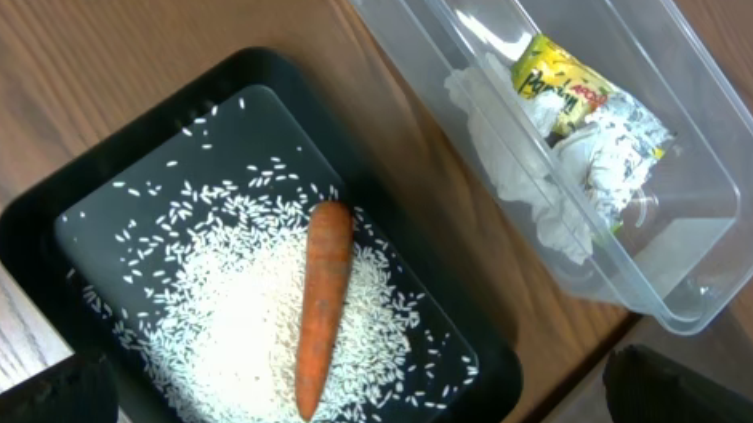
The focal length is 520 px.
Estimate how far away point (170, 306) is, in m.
0.311
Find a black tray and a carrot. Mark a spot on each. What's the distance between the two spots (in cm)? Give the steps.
Black tray: pixel (36, 236), depth ≈ 29.6 cm
Carrot: pixel (330, 228), depth ≈ 31.3 cm
Offset in the image plane ≈ 16.8 cm
Depth offset = 31.3 - 29.6 = 1.7 cm
Distance = sqrt(offset in the image plane^2 + depth offset^2) = sqrt(16.8^2 + 1.7^2) = 16.9 cm
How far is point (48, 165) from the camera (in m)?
0.305
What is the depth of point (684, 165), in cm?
36.2
